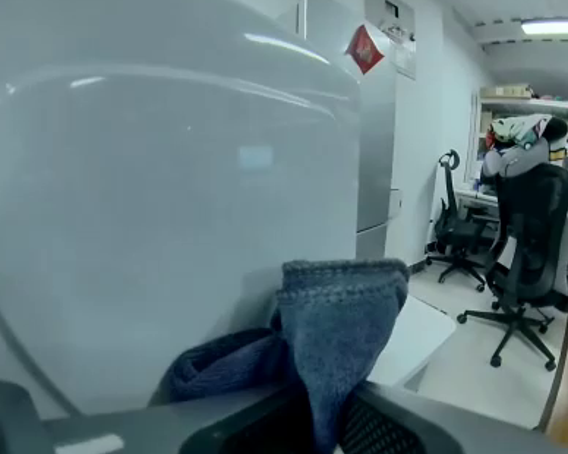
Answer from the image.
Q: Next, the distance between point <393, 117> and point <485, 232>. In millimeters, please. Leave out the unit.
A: 1264
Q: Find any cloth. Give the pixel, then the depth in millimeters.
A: <335, 324>, 79 millimetres
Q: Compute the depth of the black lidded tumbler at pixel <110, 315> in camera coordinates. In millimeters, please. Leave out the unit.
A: Not in view.
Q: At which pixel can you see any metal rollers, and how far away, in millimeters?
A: Not visible.
